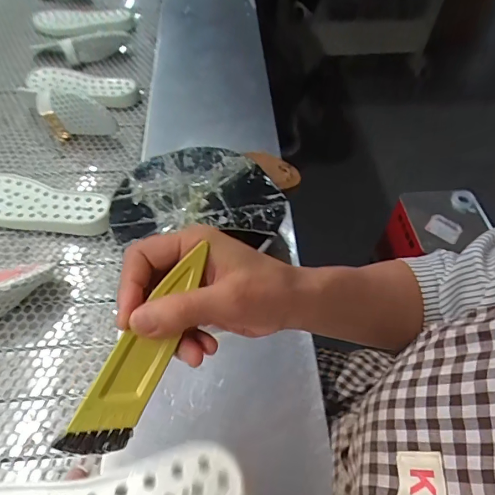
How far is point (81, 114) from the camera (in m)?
0.717
